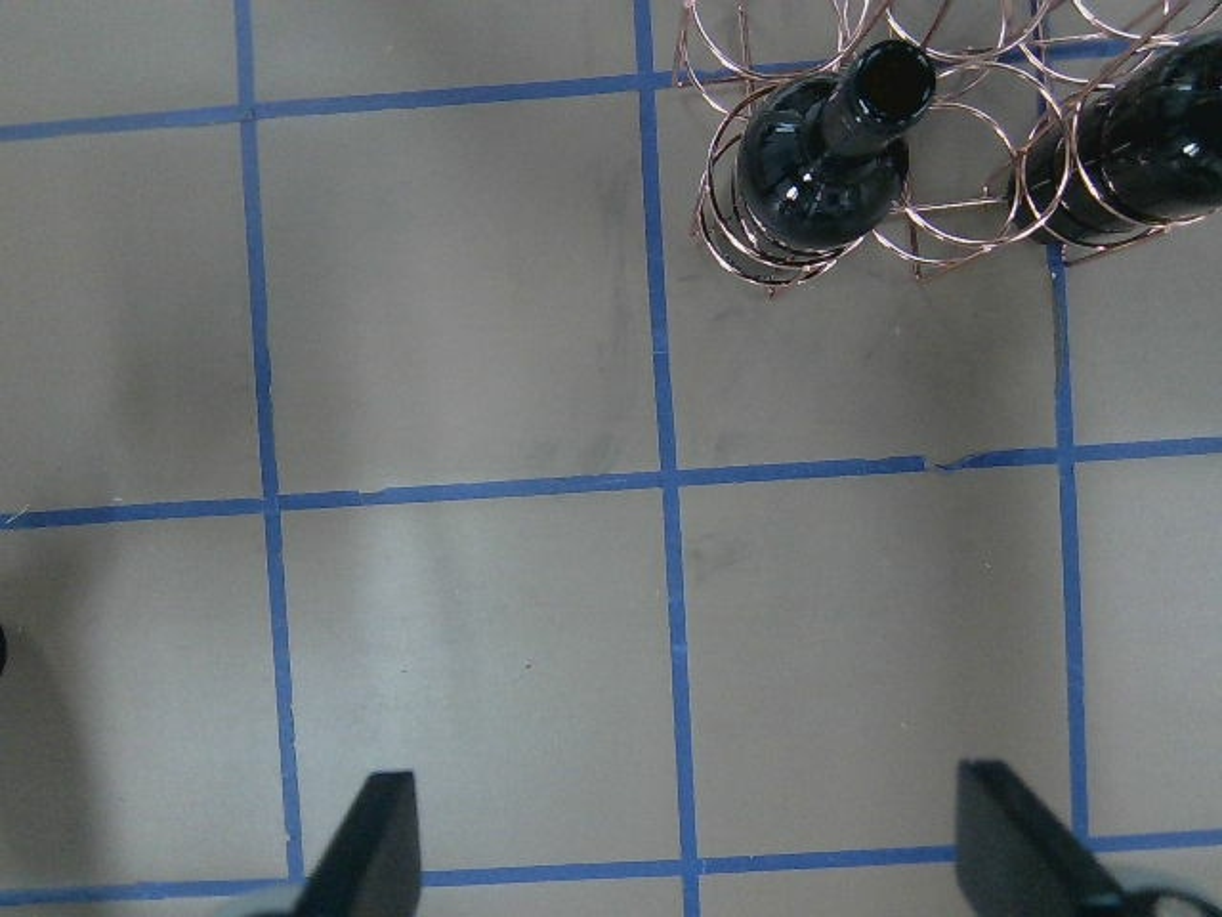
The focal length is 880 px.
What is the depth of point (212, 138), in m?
0.535
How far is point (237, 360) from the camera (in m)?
0.540
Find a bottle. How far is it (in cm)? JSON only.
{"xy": [821, 170], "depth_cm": 35.0}
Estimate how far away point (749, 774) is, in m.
0.541
